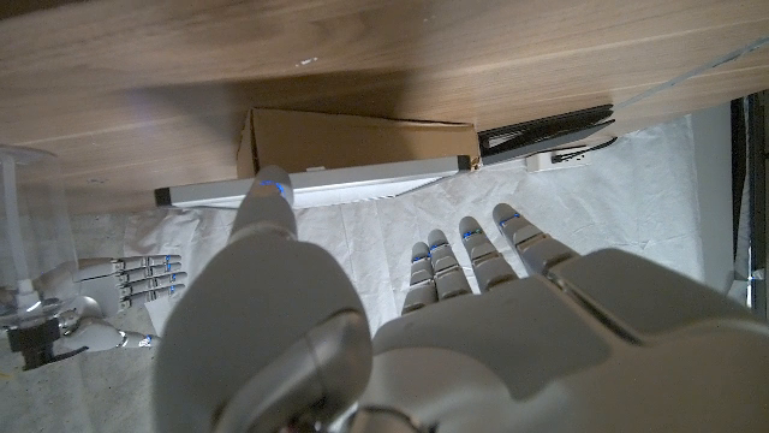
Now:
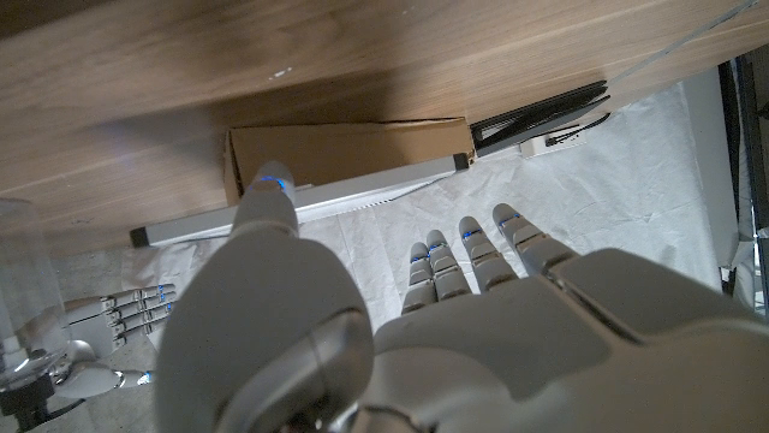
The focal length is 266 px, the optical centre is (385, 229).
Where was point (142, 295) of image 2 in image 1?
[149, 262]
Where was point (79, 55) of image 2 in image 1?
[134, 25]
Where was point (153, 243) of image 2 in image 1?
[174, 203]
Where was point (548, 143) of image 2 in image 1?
[554, 160]
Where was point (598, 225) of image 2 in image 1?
[595, 246]
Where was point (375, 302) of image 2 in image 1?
[368, 296]
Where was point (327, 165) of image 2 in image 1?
[338, 153]
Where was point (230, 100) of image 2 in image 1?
[256, 81]
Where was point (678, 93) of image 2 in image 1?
[685, 126]
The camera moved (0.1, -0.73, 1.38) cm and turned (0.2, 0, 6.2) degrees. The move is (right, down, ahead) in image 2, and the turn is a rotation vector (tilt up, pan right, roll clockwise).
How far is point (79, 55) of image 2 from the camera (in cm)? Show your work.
Match in image 1: (134, 25)
Lens distortion: small, but non-square pixels can throw off triangulation
Estimated depth ≈ 11.1 cm
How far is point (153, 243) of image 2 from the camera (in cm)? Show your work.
Match in image 1: (174, 203)
Lens distortion: small
With the camera's turn undone = (174, 203) rotated by (-0.2, 0, -6.2) degrees = (173, 227)
Disparity in x = 173 − 153 = 20 px
Pixels from centre = 173 − 385 = -212 px
Depth = (focal length × move right − pixels from centre × move ahead) / disparity = (266 × 0.1 − (-212) × 1.38) / 20 = (26.6 − (-292.56)) / 20 = 319.16 / 20 = 16.0 cm
